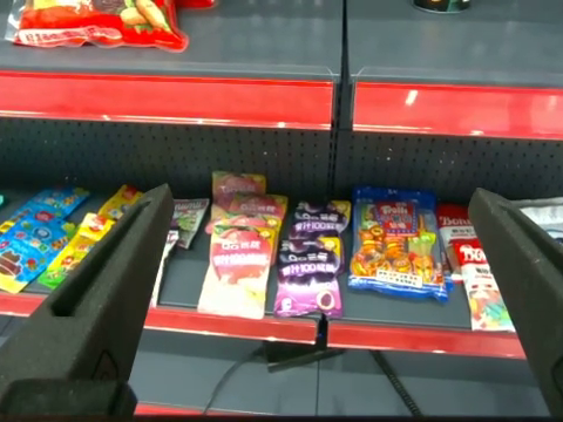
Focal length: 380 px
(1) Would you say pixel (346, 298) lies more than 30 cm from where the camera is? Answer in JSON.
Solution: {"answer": true}
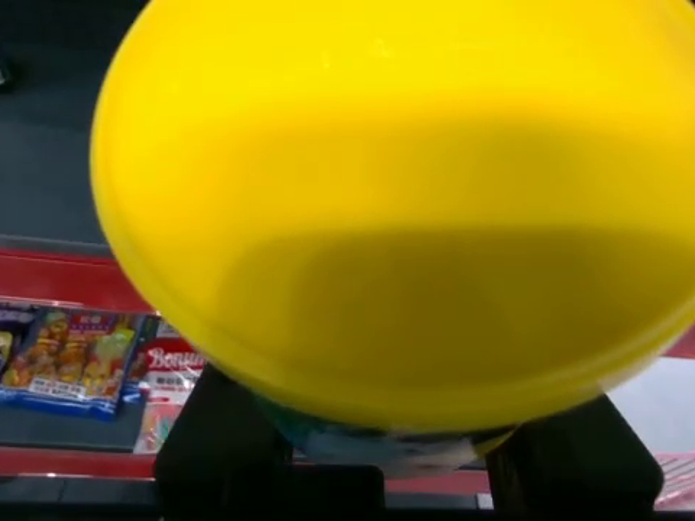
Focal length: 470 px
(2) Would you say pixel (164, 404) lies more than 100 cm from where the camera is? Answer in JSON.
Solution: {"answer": false}
